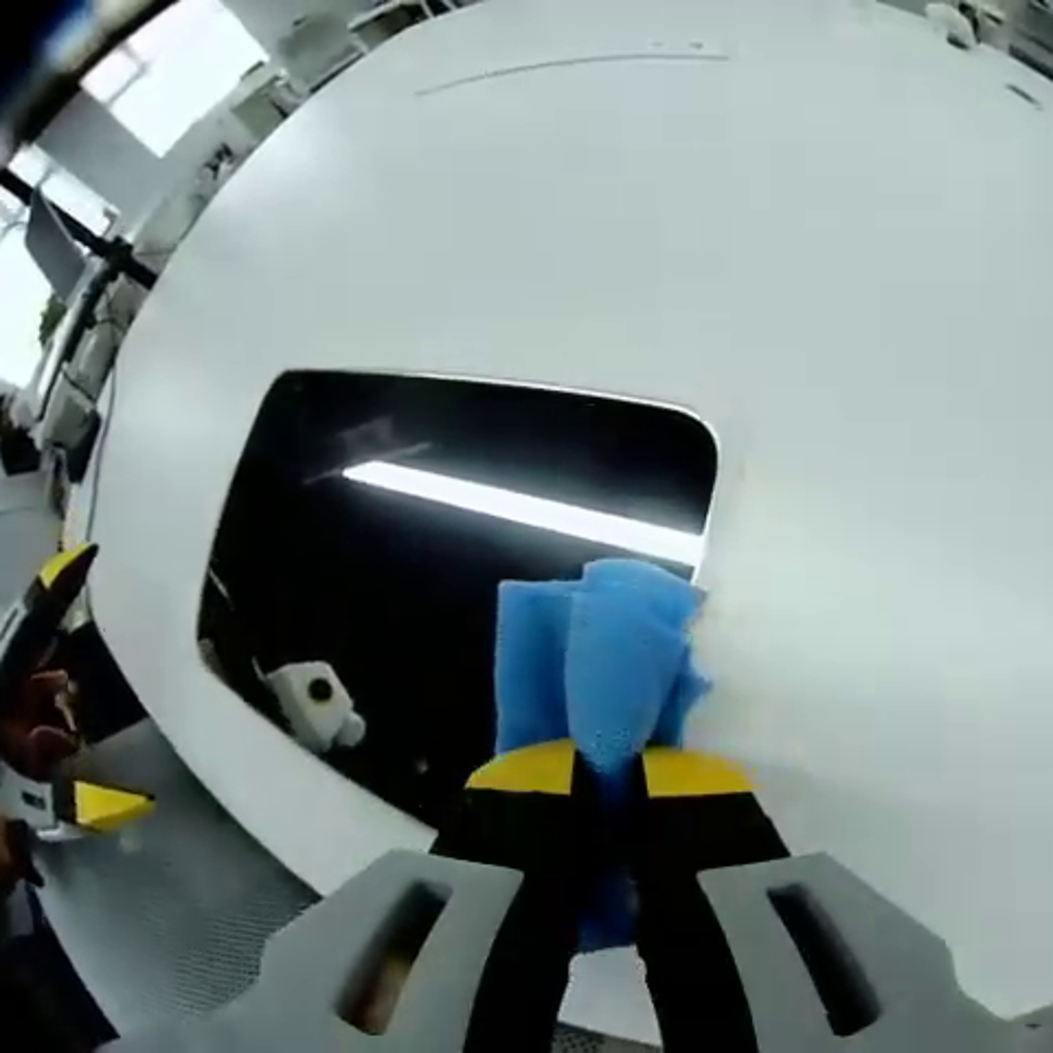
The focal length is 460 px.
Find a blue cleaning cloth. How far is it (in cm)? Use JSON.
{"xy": [595, 670], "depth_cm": 10.2}
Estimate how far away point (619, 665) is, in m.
0.102
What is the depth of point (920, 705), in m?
0.113
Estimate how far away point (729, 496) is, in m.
0.140
